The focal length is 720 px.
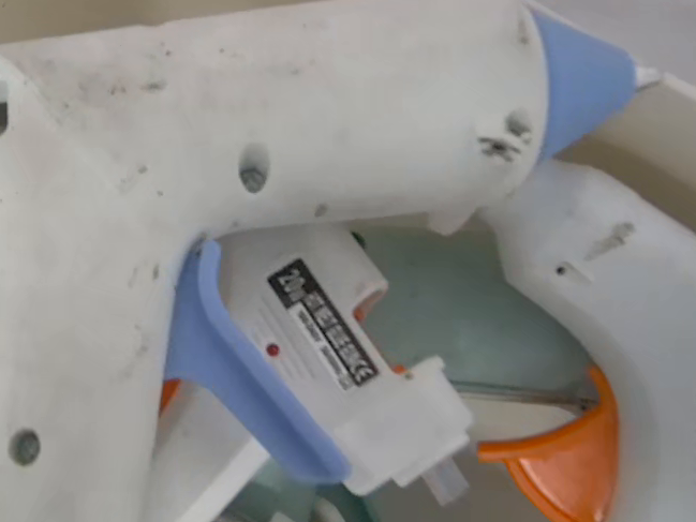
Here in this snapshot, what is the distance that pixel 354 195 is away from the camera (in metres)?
0.132

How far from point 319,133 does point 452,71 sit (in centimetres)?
2.5

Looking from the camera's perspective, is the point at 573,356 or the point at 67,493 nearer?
the point at 67,493

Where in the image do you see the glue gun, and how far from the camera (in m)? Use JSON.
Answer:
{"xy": [173, 132], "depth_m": 0.115}

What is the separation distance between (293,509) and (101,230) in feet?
0.349

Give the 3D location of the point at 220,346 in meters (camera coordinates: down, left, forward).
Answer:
(0.014, 0.023, 0.127)

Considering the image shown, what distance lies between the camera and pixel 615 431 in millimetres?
195

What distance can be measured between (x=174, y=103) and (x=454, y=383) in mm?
112

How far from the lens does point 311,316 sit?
6.38 inches

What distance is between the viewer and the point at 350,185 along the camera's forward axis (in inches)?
5.14

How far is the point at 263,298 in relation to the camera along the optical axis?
159 millimetres

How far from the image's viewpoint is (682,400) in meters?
0.184

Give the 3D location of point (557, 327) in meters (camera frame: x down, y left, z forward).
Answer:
(0.015, -0.047, 0.204)

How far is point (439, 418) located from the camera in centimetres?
16.6

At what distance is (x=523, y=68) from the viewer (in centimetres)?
13.6

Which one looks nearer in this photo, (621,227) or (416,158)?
(416,158)

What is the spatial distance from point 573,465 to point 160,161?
128 mm

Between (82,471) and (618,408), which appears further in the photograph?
(618,408)
